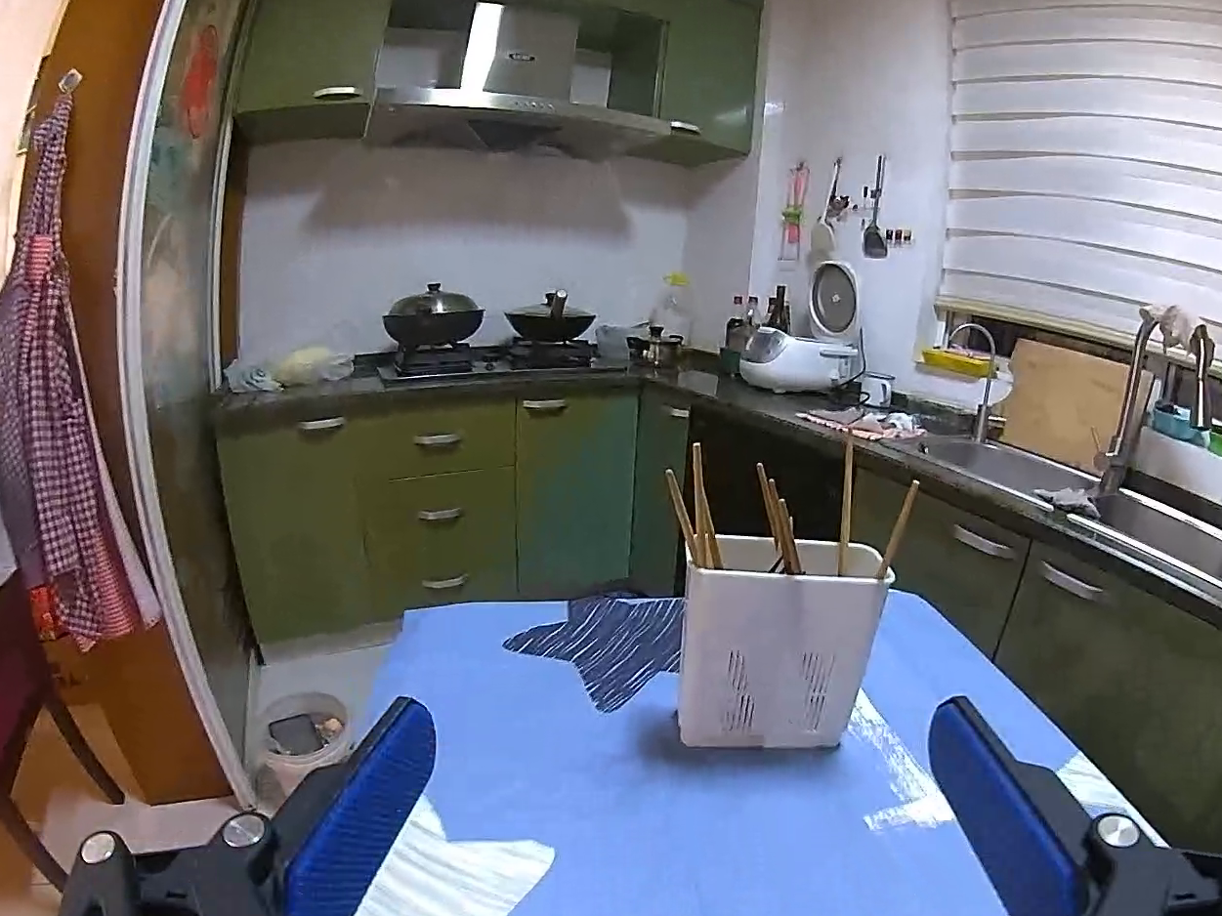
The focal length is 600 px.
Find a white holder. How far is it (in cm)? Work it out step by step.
Position in the image: (775, 646)
Edges: (683, 639), (870, 650)
Size in the image = sqrt((870 - 683)^2 + (650 - 639)^2) = 187 px
Actual size: about 13.5 cm
Distance from the camera = focal length * actual size / size in the image = 600 * 13.5 / 187 = 43.3 cm
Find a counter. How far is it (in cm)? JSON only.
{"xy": [648, 876], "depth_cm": 33.2}
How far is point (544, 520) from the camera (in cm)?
182.3
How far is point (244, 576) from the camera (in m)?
1.36
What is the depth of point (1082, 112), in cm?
100.3
